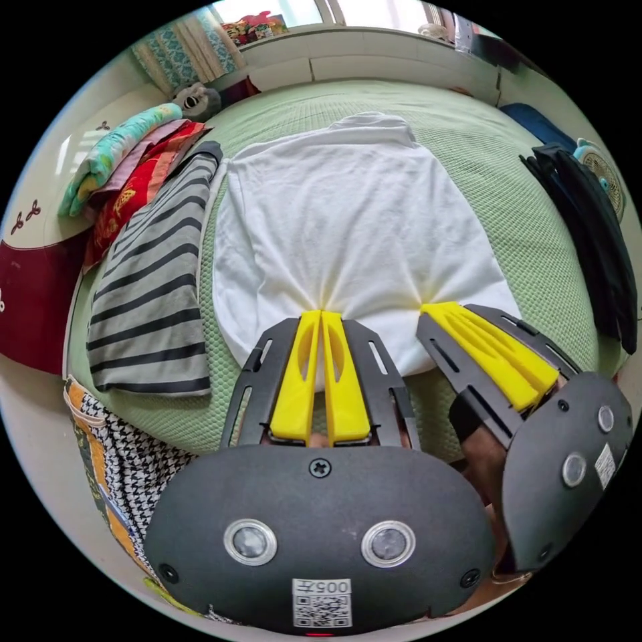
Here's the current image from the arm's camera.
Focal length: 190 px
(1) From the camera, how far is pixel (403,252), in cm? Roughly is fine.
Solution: 18
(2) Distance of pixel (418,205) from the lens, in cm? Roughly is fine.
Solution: 19
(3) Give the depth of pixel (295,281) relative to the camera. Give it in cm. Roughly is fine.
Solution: 19
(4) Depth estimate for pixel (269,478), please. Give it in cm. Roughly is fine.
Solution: 4
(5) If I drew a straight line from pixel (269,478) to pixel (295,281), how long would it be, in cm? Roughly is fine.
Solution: 17
